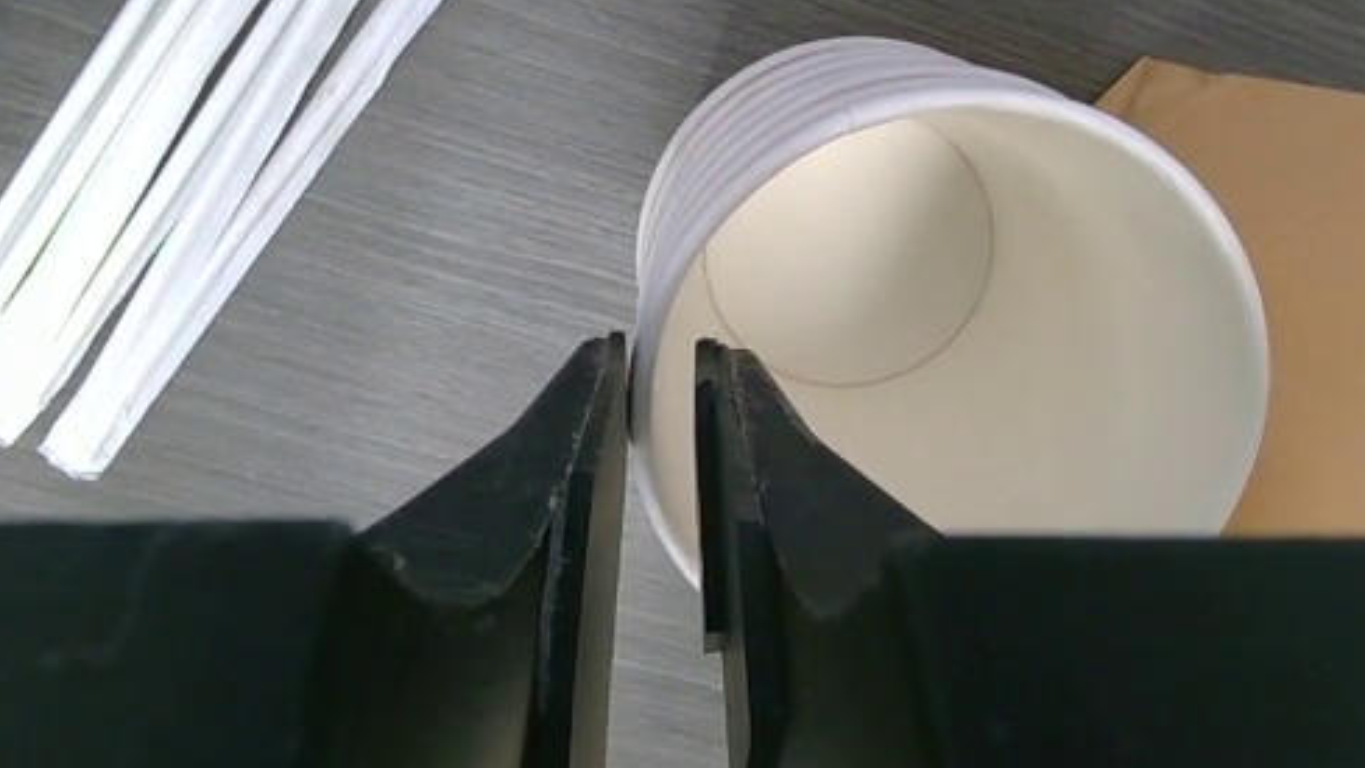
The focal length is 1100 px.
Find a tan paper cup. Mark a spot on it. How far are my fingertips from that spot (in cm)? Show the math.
Where the fingertips would meet: at (667, 366), depth ≈ 14.9 cm
Tan paper cup: at (997, 297), depth ≈ 21.2 cm
Ahead = object depth − fingertip depth = 21.2 − 14.9 = 6.3 cm
Right of the fingertips ≈ 6.3 cm
Down from the fingertips ≈ -0.6 cm
Distance = √(ahead² + right² + down²) = √(6.3² + 6.3² + (-0.6)²) = 8.9 cm
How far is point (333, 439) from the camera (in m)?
0.325
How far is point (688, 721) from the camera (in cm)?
35.9
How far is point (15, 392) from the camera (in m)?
0.309
